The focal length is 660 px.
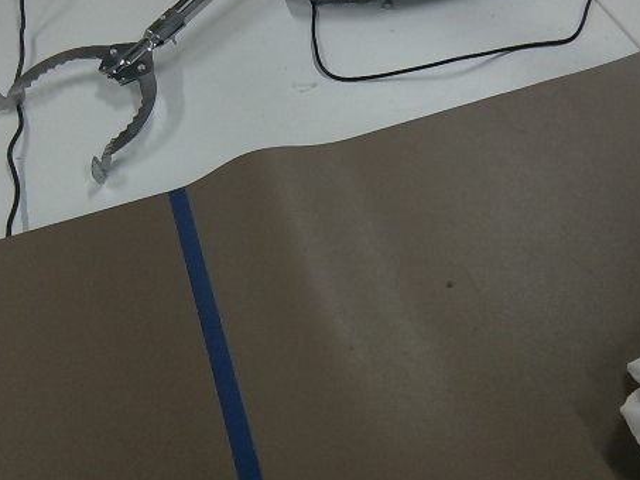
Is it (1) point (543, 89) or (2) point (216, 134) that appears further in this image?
(2) point (216, 134)

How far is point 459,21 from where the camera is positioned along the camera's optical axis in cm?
61.7

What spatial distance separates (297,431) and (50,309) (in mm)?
149

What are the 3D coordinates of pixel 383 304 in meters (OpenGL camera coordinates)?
(0.032, -0.033, -0.330)

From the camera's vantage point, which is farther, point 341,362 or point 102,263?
point 102,263

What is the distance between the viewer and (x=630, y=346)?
0.995ft

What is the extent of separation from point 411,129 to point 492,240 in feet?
0.30

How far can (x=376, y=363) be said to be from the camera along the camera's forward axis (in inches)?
12.26

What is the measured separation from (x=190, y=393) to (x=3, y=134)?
14.98 inches

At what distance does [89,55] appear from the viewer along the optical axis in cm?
61.0

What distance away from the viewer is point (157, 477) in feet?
0.95

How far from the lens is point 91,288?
13.93 inches

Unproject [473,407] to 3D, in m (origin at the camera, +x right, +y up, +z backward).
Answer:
(0.070, -0.077, -0.293)

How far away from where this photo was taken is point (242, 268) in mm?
352

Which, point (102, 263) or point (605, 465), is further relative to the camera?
point (102, 263)

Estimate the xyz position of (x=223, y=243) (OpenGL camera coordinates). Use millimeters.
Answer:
(-52, -2, -363)

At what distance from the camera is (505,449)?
11.04 inches

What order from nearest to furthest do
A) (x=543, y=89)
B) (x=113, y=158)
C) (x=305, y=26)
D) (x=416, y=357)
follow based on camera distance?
(x=416, y=357) → (x=543, y=89) → (x=113, y=158) → (x=305, y=26)

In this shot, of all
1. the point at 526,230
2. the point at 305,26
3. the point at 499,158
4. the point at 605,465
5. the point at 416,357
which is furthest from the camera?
the point at 305,26

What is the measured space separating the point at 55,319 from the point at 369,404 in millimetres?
169

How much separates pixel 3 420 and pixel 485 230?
10.15 inches

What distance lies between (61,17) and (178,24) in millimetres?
148

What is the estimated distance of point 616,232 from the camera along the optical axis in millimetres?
342
